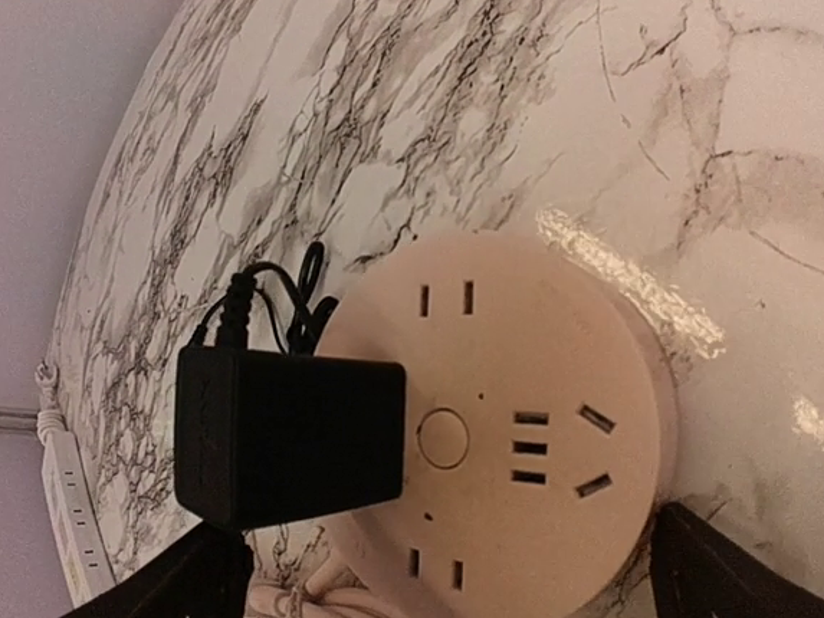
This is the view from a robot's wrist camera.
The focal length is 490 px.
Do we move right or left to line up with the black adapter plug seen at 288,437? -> From what I can see, left.
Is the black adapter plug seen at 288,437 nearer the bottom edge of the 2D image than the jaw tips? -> No.
